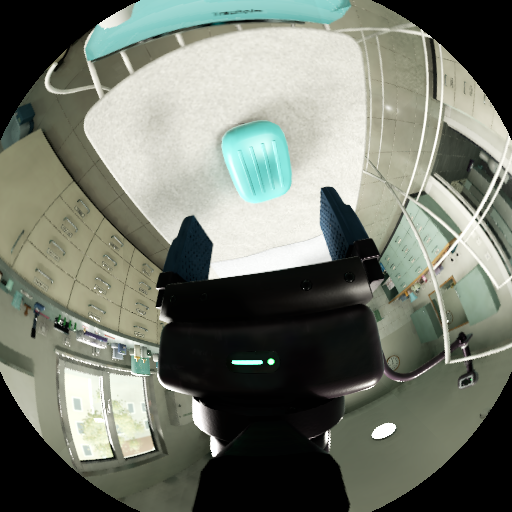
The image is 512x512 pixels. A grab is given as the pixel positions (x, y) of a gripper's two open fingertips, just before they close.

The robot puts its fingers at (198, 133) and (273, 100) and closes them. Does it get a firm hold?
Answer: No

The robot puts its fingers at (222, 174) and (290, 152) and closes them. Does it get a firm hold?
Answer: Yes

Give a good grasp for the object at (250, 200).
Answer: [[220, 171], [290, 149]]

